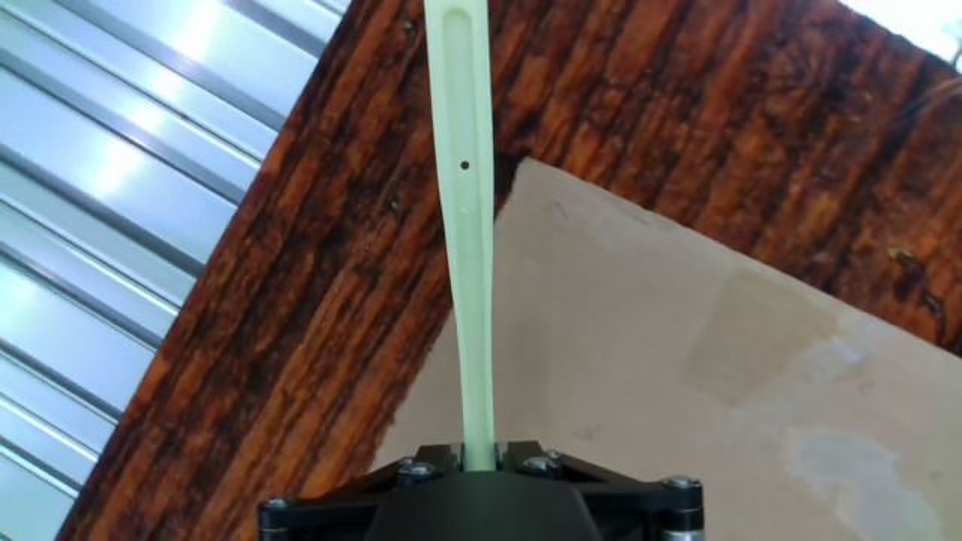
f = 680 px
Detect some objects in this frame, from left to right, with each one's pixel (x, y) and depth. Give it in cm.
- corrugated metal sheet: [133, 134], 31.9 cm
- brown cardboard sheet: [629, 340], 30.5 cm

